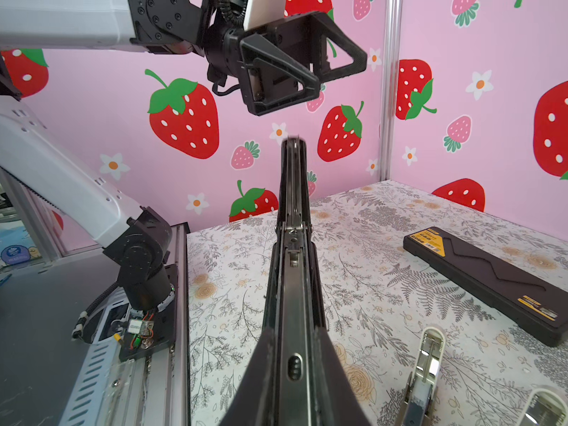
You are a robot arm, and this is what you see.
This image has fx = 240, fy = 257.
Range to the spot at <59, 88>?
53.1 cm

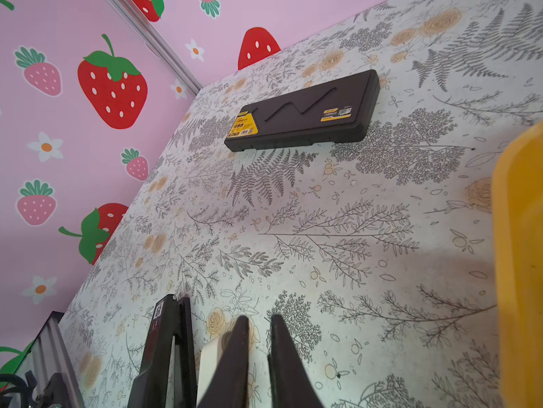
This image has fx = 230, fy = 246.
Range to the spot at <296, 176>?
30.7 cm

